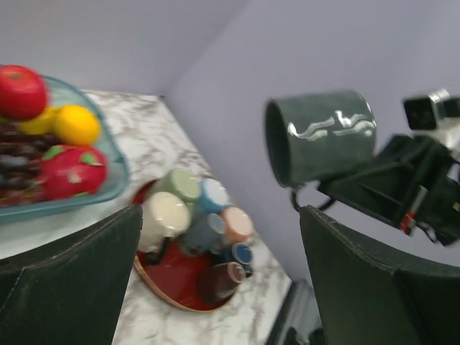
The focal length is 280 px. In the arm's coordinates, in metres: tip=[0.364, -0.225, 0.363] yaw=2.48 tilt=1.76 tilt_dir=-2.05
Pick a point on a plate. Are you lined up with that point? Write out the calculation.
Plate: pixel (171, 278)
Going straight down, the gripper lands: below the image
Gap right in the image ~ 0.169 m
Gap up in the image ~ 0.208 m
Image right, in the arm's axes = (cos(yaw), sin(yaw)) = (cos(2.48), sin(2.48)) = (-0.789, 0.614)
Image up, in the arm's axes = (-sin(yaw), cos(yaw)) = (-0.614, -0.789)
Move = gap right * image right + gap up * image up = 0.169 * (-0.789, 0.614) + 0.208 * (-0.614, -0.789) = (-0.261, -0.060) m
Goal = tip + move = (0.364, -0.225) + (-0.261, -0.060) = (0.103, -0.285) m
Length of the move = sqrt((-0.261)**2 + (-0.060)**2) = 0.268 m
Lined up (within 0.02 m)? 0.268 >= 0.02, so no
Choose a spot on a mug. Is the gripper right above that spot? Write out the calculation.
Mug: pixel (320, 134)
Going straight down, the gripper lands: below the image
Gap right in the image ~ 0.067 m
Gap up in the image ~ 0.111 m
Image right, in the arm's axes = (cos(yaw), sin(yaw)) = (cos(2.48), sin(2.48)) = (-0.789, 0.614)
Image up, in the arm's axes = (-sin(yaw), cos(yaw)) = (-0.614, -0.789)
Move = gap right * image right + gap up * image up = 0.067 * (-0.789, 0.614) + 0.111 * (-0.614, -0.789) = (-0.121, -0.046) m
Goal = tip + move = (0.364, -0.225) + (-0.121, -0.046) = (0.243, -0.271) m
Length of the move = sqrt((-0.121)**2 + (-0.046)**2) = 0.129 m
Lined up (within 0.02 m)? 0.129 >= 0.02, so no
